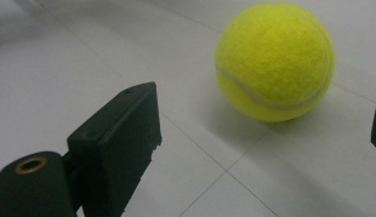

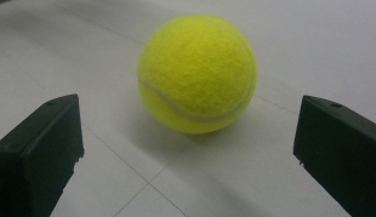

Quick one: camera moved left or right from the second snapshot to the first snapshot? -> left
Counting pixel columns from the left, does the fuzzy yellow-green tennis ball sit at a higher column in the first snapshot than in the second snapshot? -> yes
